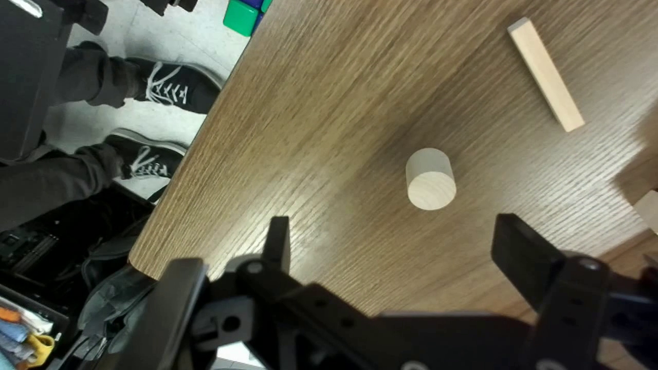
(1) Please report the distance between the lens and the thin wooden stick located at 546,75. Reply in plain English.
Solution: I'd say 8.0 inches.
(2) Please give distance of the thin wooden stick located at 546,75 from the spot at pixel 222,236. Reply in plain English.
Solution: Approximately 10.2 inches.
(3) From the camera, how far is the spot at pixel 570,232? Reply in plain English.
Solution: Close to 10.5 inches.
